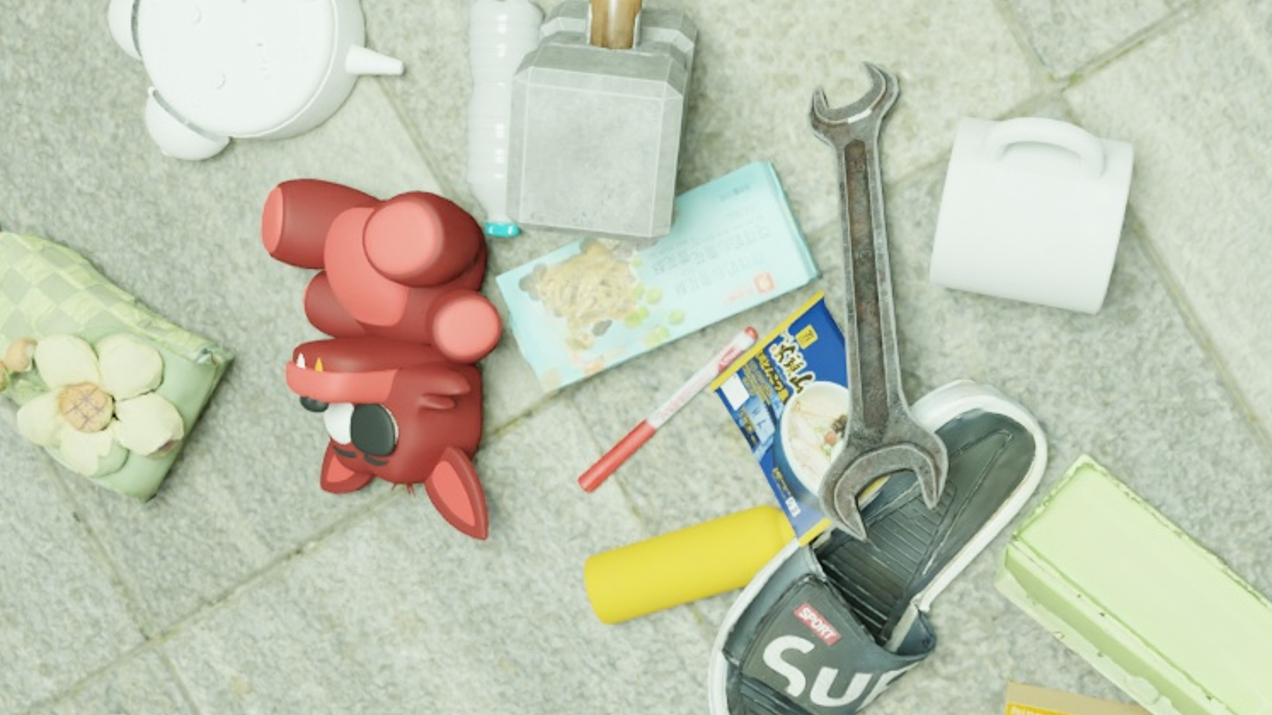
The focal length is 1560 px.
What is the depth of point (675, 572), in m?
0.898
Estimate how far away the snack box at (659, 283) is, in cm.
90.1
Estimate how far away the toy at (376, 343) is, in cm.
90.9
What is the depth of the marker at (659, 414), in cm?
93.0
